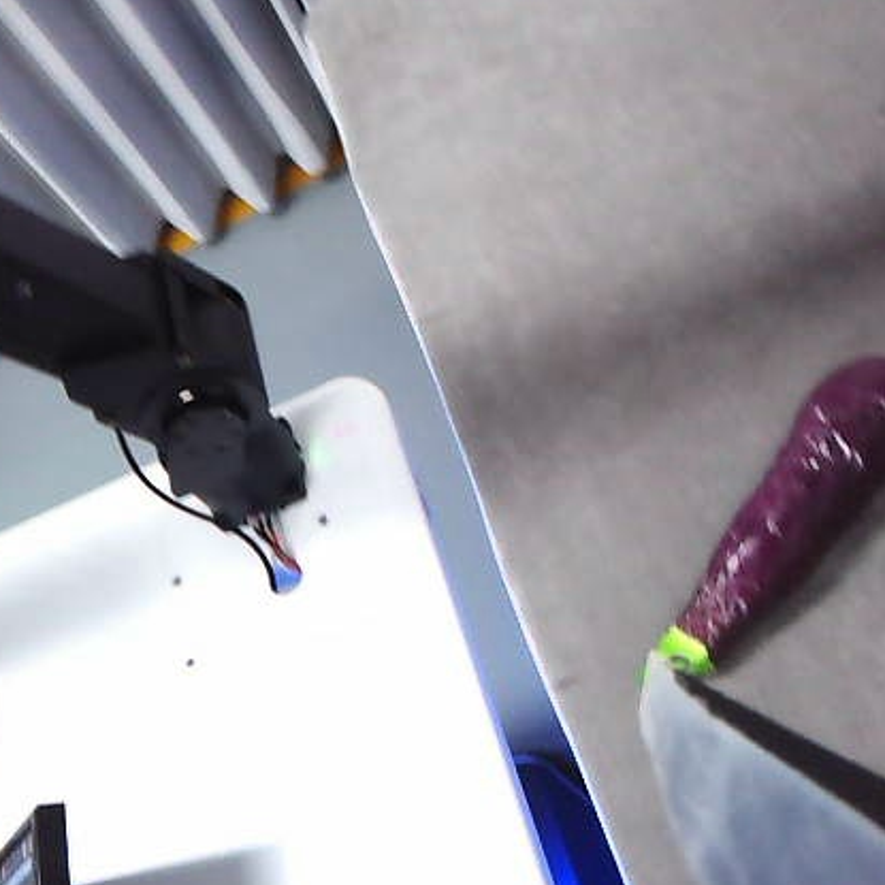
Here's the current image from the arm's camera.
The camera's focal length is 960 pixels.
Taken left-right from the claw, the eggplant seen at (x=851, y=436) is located 21.1 centimetres right.
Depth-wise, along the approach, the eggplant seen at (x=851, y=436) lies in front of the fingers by 25.4 centimetres.
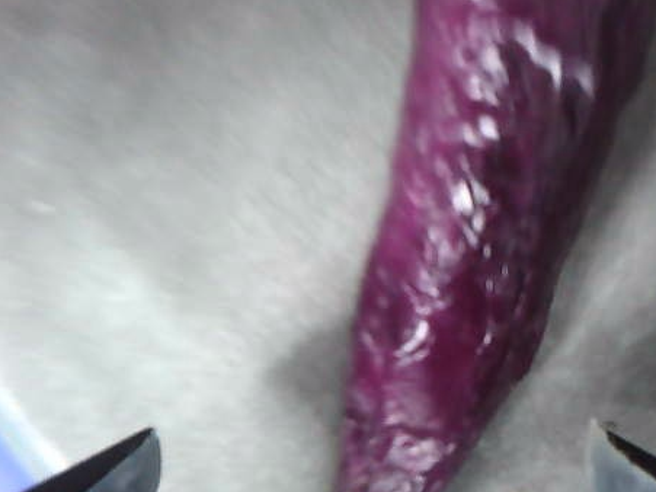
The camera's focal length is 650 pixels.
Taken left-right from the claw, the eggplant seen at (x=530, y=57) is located 2.4 centimetres right.
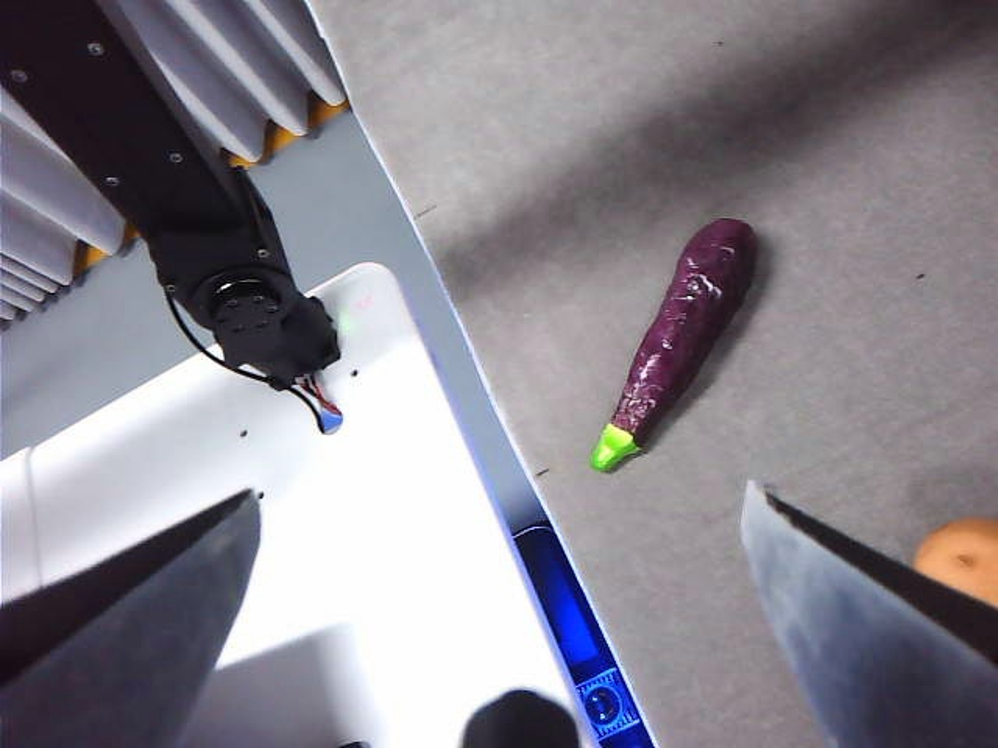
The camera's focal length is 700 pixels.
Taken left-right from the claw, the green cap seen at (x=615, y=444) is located 6.1 centimetres right.
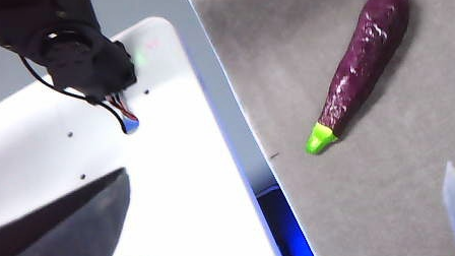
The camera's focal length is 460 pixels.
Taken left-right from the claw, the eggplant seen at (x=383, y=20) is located 8.0 centimetres right.
